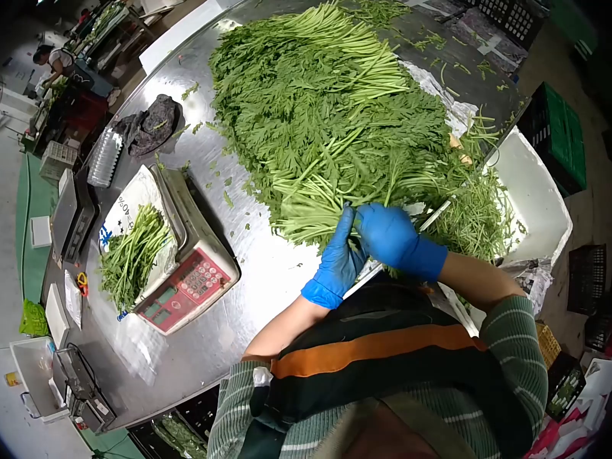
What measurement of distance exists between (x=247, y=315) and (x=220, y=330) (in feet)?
0.30

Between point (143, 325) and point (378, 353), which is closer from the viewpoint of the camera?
point (378, 353)

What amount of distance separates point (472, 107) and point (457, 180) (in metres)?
0.23

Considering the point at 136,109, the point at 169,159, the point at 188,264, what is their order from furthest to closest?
the point at 136,109, the point at 169,159, the point at 188,264

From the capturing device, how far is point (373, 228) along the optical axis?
0.32m

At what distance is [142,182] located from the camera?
46.0 centimetres

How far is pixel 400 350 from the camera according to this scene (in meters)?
0.19

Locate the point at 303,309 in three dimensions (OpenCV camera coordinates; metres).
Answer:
(-0.004, 0.123, 0.347)

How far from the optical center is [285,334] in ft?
1.09

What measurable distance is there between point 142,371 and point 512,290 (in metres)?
0.98

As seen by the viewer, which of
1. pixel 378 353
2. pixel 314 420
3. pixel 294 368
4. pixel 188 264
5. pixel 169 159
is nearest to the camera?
pixel 314 420

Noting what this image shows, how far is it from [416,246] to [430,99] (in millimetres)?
257

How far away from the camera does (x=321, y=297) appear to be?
339 mm

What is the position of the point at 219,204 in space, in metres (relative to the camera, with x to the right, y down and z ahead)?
(-0.210, -0.062, 0.541)

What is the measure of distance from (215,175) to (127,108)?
68.1 centimetres

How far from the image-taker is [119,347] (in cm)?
56.3

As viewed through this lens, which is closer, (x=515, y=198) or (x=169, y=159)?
(x=169, y=159)

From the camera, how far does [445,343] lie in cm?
17.8

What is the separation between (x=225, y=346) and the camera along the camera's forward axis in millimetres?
493

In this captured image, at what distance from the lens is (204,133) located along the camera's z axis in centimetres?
57.7

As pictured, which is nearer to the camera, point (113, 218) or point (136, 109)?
point (113, 218)

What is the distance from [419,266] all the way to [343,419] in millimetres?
217

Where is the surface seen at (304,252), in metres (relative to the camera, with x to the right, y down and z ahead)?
(-0.003, 0.049, 0.486)
